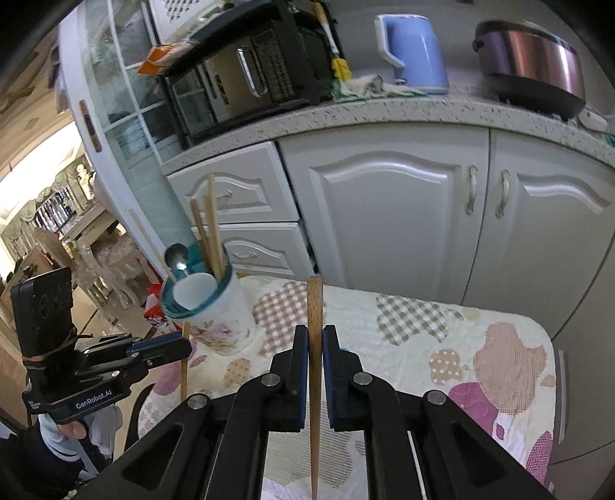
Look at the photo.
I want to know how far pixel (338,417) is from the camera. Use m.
0.065
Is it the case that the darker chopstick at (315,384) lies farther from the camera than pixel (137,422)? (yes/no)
No.
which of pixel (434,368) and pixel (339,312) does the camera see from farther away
pixel (339,312)
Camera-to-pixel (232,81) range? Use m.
0.455
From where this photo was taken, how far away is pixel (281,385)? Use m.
0.076
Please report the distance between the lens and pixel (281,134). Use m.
0.434
